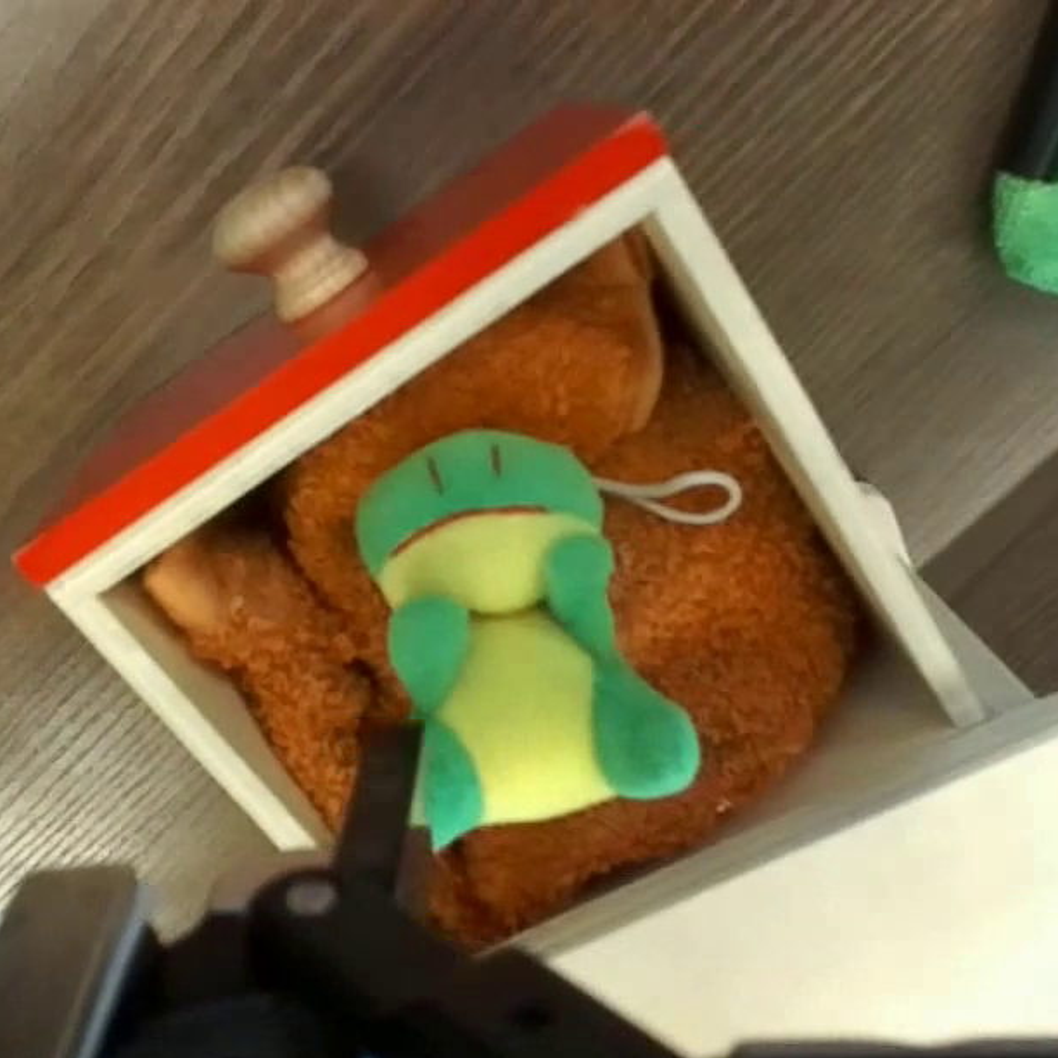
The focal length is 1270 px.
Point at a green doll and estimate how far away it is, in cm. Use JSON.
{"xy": [559, 737], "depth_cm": 17.5}
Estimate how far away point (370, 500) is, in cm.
20.2
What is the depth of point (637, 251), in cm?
20.4
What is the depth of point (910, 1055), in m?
0.10
